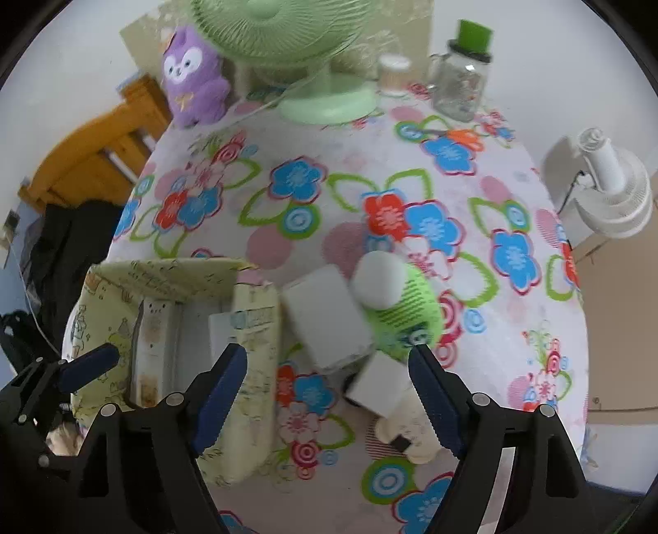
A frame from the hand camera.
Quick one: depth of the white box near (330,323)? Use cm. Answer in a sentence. The white box near (330,323) appears at a camera distance of 20.9 centimetres.
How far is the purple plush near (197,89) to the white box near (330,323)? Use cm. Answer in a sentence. The white box near (330,323) lies at a distance from the purple plush near (197,89) of about 45.1 centimetres.
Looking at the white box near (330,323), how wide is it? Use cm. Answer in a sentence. The breadth of the white box near (330,323) is about 5.7 centimetres.
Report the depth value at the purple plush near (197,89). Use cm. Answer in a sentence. In camera coordinates, the purple plush near (197,89) has a depth of 30.8 centimetres.
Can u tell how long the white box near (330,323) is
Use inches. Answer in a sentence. The longest visible dimension of the white box near (330,323) is 3.3 inches.
